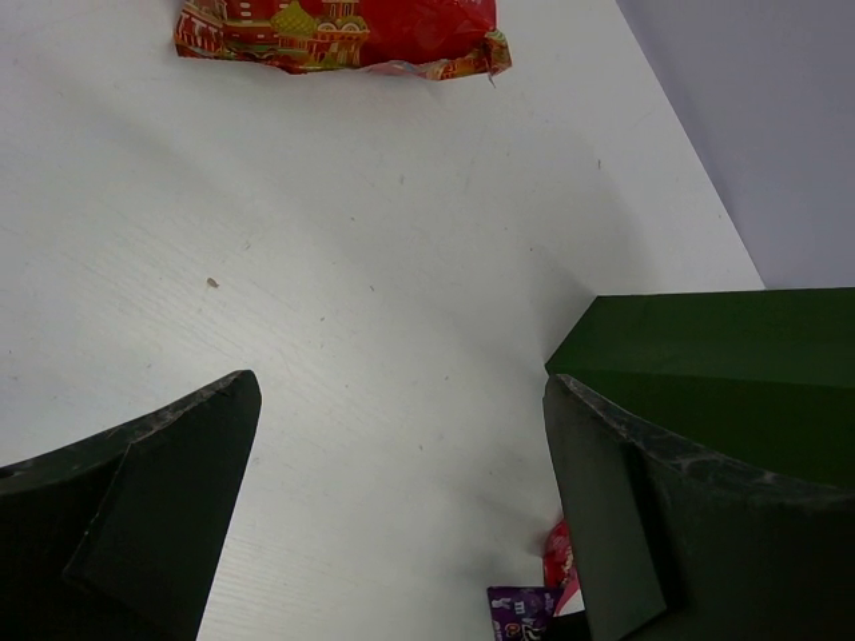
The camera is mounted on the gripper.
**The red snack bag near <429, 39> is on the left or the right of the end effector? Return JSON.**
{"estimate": "right"}

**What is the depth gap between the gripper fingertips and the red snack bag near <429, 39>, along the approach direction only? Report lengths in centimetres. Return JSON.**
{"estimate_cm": 24.2}

